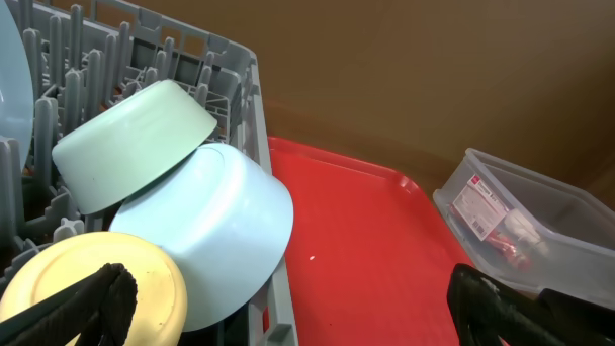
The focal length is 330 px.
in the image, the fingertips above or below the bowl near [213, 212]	below
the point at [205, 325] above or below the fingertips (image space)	below
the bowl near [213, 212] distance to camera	0.17 meters
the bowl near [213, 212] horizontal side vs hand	left
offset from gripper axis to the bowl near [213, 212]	0.04 meters left / 0.03 meters down
